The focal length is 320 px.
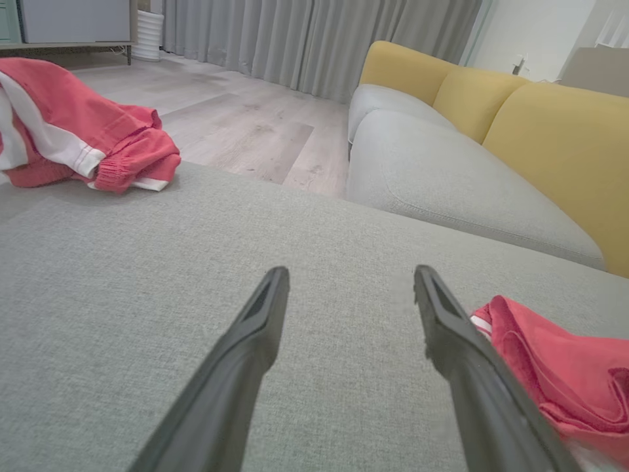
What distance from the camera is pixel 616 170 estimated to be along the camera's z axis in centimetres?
71.8

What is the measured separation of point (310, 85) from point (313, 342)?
374.3 cm

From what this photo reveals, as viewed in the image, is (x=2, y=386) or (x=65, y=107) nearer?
(x=2, y=386)

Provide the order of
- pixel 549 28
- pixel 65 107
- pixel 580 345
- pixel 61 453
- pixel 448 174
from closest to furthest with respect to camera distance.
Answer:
pixel 61 453
pixel 580 345
pixel 65 107
pixel 448 174
pixel 549 28

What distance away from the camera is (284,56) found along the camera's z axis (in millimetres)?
3451

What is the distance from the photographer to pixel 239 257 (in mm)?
283

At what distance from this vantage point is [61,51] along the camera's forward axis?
7.755 ft

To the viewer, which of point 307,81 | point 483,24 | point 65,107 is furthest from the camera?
point 307,81

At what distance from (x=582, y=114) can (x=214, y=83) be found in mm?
2664

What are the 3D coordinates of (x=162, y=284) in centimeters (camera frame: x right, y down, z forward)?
(-10.9, 3.5, 24.3)

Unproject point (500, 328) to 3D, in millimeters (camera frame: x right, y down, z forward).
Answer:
(140, 70, 224)

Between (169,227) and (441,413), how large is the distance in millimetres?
270

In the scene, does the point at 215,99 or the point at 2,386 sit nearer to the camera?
the point at 2,386

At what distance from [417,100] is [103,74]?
2.086 meters

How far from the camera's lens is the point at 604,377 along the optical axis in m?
0.194

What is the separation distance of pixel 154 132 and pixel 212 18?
147.21 inches

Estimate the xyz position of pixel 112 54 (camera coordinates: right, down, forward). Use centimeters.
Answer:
(-165.5, -149.6, 280.5)

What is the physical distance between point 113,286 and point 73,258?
0.046 metres

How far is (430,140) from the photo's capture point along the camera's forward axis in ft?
3.359

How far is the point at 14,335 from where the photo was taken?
0.631 ft

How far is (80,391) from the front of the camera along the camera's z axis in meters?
0.173

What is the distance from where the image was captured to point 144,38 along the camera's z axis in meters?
2.797
